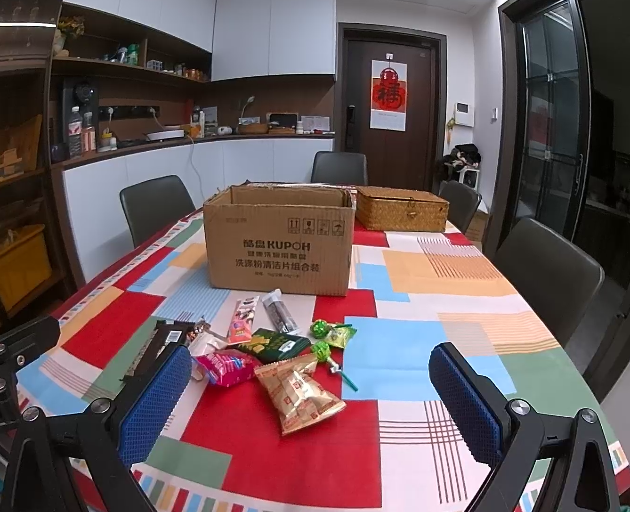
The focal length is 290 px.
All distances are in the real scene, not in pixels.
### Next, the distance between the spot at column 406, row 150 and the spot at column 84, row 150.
252.2 cm

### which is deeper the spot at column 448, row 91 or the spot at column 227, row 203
The spot at column 448, row 91

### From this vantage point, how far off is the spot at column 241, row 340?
34.7 cm

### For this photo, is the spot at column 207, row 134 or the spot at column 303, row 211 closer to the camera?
The spot at column 303, row 211

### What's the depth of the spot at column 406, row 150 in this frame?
252.4 cm

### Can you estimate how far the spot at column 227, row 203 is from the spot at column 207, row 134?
185.7 cm

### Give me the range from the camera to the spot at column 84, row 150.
90.0 cm

